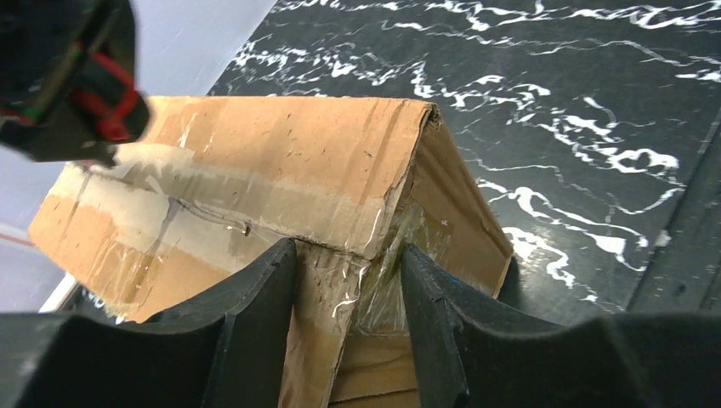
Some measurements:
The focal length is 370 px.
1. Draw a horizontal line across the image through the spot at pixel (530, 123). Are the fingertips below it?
yes
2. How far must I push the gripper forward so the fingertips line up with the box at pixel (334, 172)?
roughly 0.024 meters
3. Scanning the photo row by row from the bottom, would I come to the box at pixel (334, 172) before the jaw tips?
no
